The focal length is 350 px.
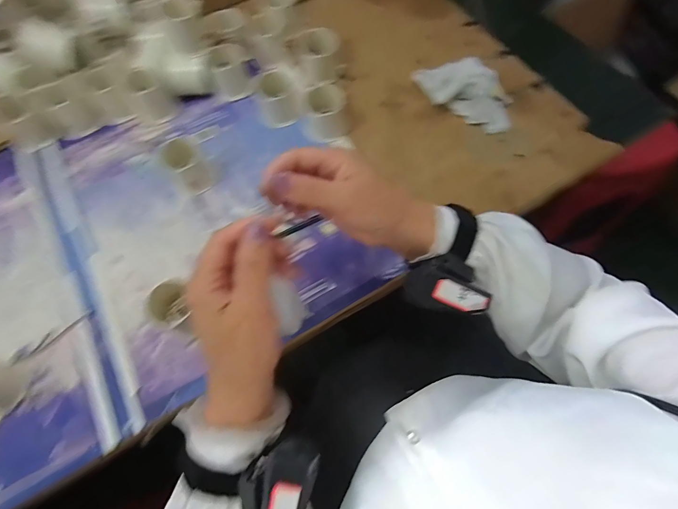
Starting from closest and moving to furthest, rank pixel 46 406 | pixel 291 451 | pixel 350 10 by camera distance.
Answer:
pixel 291 451 < pixel 46 406 < pixel 350 10

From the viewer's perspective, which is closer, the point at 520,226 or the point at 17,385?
the point at 520,226

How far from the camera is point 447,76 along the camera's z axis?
47.0 centimetres

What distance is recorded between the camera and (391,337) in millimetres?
441

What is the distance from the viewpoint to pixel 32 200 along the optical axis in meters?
0.477

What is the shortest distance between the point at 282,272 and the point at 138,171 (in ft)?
1.096

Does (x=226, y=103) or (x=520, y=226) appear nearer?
(x=520, y=226)

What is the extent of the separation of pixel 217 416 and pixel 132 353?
0.711ft

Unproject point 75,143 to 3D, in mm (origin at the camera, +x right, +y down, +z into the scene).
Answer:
(-365, -154, 507)

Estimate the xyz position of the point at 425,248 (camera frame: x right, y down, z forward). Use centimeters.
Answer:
(7.4, -0.5, 29.5)

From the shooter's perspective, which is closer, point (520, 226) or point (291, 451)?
point (291, 451)

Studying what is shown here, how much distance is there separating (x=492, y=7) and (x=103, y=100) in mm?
643

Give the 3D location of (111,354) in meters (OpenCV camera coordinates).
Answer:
(-0.248, 0.110, 0.401)

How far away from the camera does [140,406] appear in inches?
14.87

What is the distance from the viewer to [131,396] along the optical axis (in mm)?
382

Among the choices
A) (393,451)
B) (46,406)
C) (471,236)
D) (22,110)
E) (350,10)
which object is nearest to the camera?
(393,451)

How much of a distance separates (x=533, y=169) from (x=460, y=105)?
133 millimetres

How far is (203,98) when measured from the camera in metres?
0.522

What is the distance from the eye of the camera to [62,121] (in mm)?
495

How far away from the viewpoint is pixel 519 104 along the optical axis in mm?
491

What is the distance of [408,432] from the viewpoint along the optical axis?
271mm

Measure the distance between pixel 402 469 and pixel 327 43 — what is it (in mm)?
523

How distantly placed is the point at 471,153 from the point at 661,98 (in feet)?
2.354
